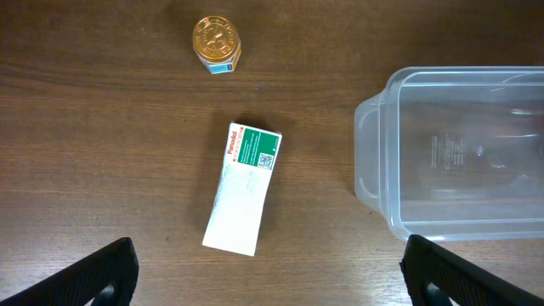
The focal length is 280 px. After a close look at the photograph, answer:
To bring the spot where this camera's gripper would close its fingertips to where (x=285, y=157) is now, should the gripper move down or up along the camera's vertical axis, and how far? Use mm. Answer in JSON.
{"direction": "up", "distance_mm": 29}

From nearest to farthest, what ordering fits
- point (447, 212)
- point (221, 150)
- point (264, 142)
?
point (264, 142) < point (221, 150) < point (447, 212)

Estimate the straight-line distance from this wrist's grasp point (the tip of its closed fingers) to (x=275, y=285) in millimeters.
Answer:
229

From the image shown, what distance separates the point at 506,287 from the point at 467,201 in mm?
308

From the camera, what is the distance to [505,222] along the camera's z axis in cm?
23.5

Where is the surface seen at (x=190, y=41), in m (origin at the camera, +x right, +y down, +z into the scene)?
(-0.087, -0.118, 0.289)

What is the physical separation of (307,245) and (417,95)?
207 millimetres

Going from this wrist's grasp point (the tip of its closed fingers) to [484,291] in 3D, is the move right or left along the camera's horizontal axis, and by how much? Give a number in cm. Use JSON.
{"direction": "right", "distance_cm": 4.8}

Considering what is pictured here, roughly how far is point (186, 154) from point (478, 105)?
0.332m

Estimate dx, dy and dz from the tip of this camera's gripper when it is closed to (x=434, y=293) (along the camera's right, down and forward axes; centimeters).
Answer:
(4.9, 0.8, -1.3)

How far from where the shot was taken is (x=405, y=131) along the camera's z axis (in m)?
0.308

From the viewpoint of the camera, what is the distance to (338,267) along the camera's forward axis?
11.91 inches

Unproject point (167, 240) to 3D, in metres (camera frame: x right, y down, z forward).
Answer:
(-0.111, 0.090, 0.287)

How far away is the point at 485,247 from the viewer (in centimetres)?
31.8

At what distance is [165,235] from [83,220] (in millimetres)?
83

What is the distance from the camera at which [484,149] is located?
31.6 centimetres

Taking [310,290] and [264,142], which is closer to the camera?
[264,142]

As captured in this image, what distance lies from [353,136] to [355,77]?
65 millimetres

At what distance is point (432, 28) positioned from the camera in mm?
311

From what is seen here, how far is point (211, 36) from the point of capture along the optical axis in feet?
0.783

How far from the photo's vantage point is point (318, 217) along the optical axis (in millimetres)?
300

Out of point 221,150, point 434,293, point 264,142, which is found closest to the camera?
point 434,293

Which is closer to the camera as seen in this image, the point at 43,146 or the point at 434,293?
the point at 434,293

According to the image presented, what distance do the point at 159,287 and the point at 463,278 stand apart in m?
0.296

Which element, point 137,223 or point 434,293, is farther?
point 137,223

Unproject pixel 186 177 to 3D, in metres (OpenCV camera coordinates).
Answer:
(-0.091, 0.025, 0.288)

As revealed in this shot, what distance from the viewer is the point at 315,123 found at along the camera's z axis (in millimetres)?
300
